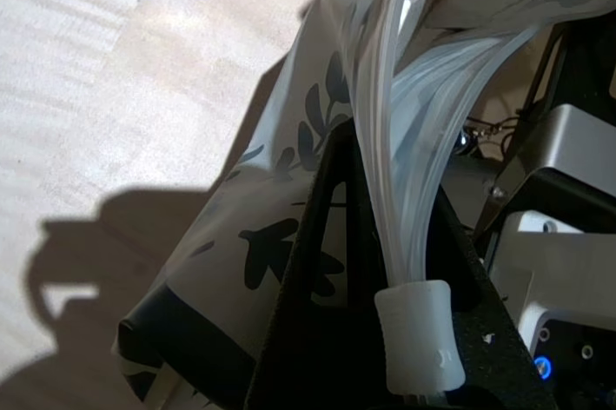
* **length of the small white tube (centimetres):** 1.2
